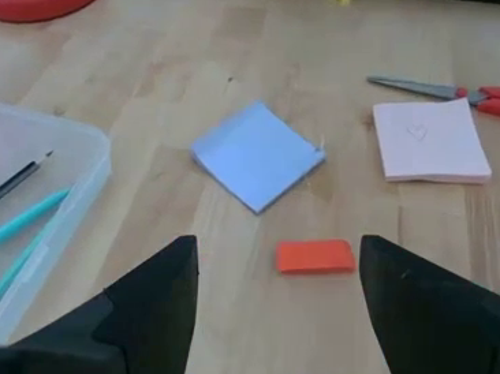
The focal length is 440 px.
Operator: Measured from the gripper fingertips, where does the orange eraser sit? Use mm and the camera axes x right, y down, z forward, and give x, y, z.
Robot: 32, 30, 174
